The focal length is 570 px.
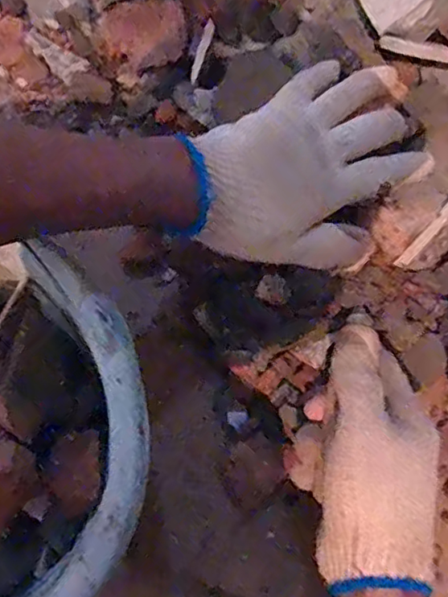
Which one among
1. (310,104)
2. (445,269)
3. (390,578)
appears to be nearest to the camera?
(390,578)

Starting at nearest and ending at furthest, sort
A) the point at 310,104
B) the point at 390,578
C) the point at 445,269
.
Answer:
the point at 390,578, the point at 310,104, the point at 445,269

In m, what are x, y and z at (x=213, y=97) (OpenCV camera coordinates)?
(-0.008, -0.163, 0.457)

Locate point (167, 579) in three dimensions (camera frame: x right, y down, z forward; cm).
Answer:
(-4.4, 22.0, 45.2)

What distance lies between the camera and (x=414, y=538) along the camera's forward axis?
317mm

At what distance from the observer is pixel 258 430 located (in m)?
0.45

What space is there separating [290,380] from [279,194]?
153 mm

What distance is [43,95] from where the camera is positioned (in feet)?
1.69

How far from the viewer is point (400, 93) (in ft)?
1.34

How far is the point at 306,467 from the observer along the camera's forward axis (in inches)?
14.73

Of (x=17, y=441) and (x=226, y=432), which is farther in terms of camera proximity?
(x=226, y=432)

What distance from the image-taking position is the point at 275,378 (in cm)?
44.0

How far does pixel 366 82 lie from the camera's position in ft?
1.30

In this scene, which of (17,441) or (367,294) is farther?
(367,294)

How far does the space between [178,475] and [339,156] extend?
0.906 feet

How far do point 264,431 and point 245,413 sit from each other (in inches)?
0.78

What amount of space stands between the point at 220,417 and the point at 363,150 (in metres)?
0.23

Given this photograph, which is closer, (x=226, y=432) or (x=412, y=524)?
(x=412, y=524)

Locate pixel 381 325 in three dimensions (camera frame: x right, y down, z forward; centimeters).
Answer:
(12.1, 2.1, 43.7)

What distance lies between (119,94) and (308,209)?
240mm

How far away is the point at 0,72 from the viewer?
51.5cm

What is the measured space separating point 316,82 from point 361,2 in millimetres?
65

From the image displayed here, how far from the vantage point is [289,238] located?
373mm
